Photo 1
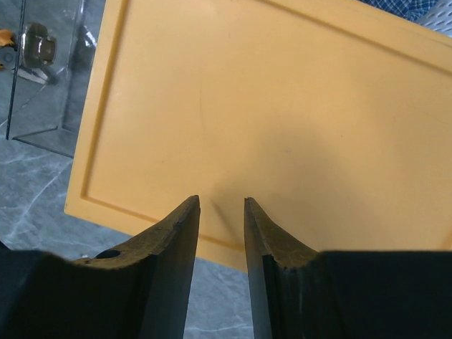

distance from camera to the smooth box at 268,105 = 5.9 in
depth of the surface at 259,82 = 5.7 in
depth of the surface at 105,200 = 6.7 in
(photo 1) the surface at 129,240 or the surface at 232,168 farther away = the surface at 232,168
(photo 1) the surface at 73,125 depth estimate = 12.1 in
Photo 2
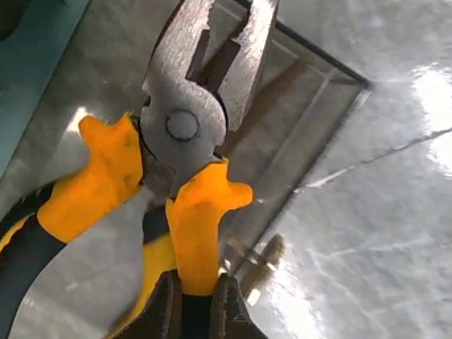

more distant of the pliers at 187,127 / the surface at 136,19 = the surface at 136,19
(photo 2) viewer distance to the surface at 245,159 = 8.8 in
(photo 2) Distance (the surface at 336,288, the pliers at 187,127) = 5.1 in
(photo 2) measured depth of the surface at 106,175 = 5.4 in
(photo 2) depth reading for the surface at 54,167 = 9.1 in
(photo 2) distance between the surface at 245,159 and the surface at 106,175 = 3.7 in
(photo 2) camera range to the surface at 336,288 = 9.1 in
